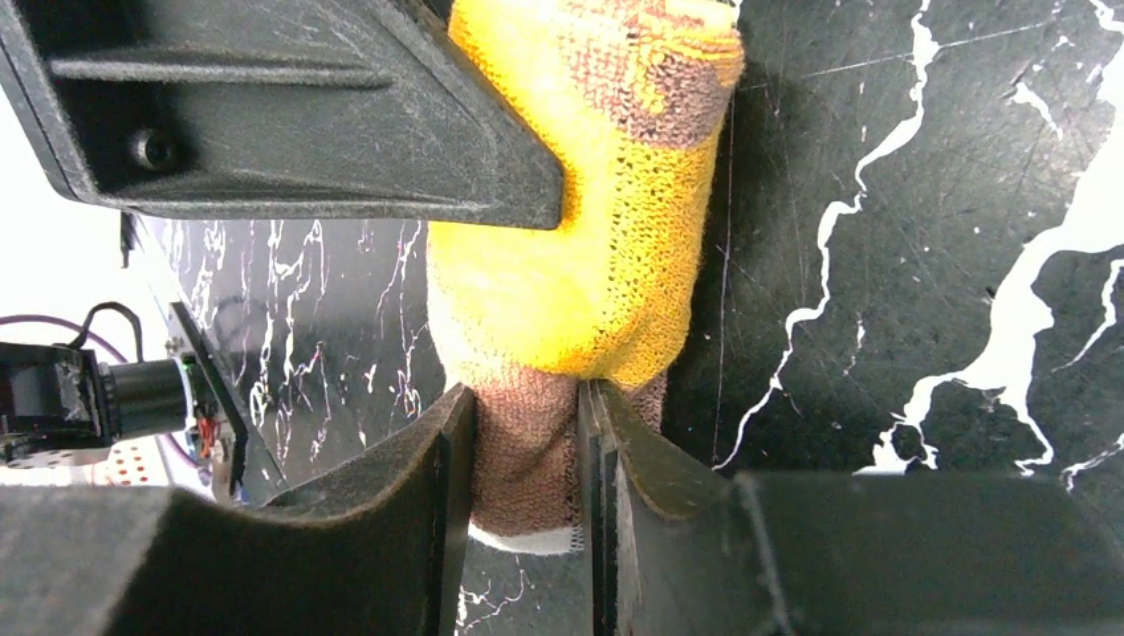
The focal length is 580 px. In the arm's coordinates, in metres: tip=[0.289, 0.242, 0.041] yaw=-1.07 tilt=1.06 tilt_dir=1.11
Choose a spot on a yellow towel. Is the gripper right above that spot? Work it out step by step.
Yellow towel: at (560, 305)
Going straight down, the gripper lands at: (609, 375)
Offset right in the picture: about 0.029 m, ignoring height (the point only appears left of the landing spot because of the viewpoint)
Offset up in the picture: about 0.024 m
Picture right, in the arm's axes = (cos(yaw), sin(yaw)) = (cos(-1.07), sin(-1.07)) = (0.480, -0.877)
Picture up, in the arm's axes = (-sin(yaw), cos(yaw)) = (0.877, 0.480)
Move = offset right * picture right + offset up * picture up = 0.029 * (0.480, -0.877) + 0.024 * (0.877, 0.480) = (0.035, -0.014) m
Target = tip + move = (0.289, 0.242) + (0.035, -0.014) = (0.324, 0.228) m
Length of the move = sqrt(0.035^2 + (-0.014)^2) = 0.038 m
Lined up (within 0.02 m)? 0.038 >= 0.02, so no
